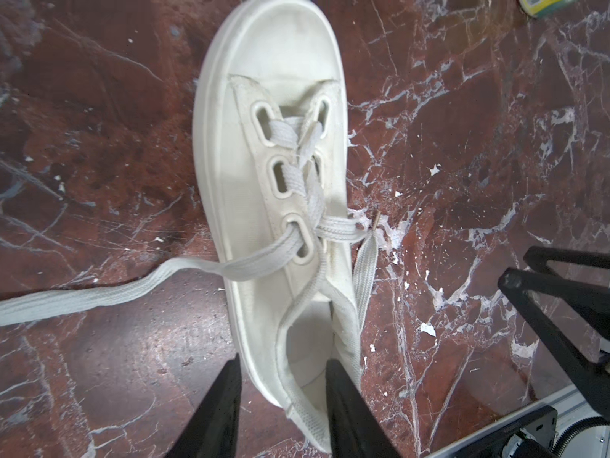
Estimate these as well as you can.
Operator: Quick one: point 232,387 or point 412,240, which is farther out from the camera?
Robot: point 412,240
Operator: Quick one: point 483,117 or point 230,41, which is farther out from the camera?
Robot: point 483,117
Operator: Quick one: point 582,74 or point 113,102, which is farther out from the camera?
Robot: point 582,74
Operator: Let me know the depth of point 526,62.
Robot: 309 millimeters
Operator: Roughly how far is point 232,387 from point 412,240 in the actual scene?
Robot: 230 millimeters
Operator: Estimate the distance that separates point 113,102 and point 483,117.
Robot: 339 millimeters
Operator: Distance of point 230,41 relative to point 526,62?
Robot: 344 millimeters
